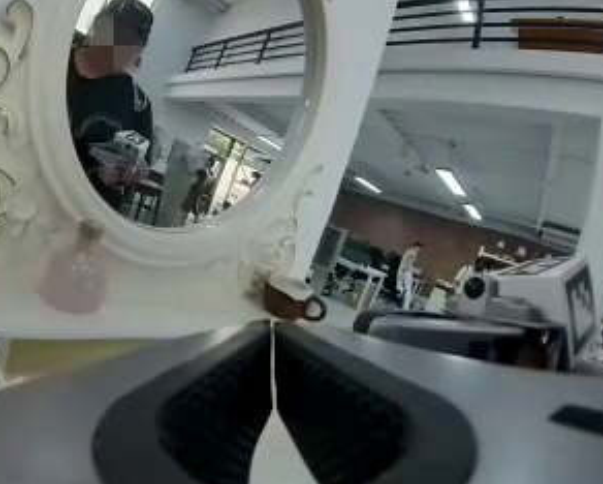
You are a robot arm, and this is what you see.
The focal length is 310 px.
What distance is the surface at x=122, y=3 from the camera at? Roughly 29.9 cm
Looking at this photo, what's the depth of the surface at x=157, y=209? Roughly 46.0 cm
Depth comparison between the surface at x=193, y=259 and the surface at x=519, y=323: which is farther? The surface at x=193, y=259
Straight-line distance, the surface at x=155, y=373 to the surface at x=519, y=323? Roughly 21.5 cm
Determine whether the surface at x=314, y=162 is positioned farther from the camera than the surface at x=407, y=102. No
Let me know whether the surface at x=155, y=373 is farther from the camera than 4 cm. Yes
Measure the straight-line distance from the surface at x=314, y=162 to the surface at x=122, y=3. Roughly 46.4 cm
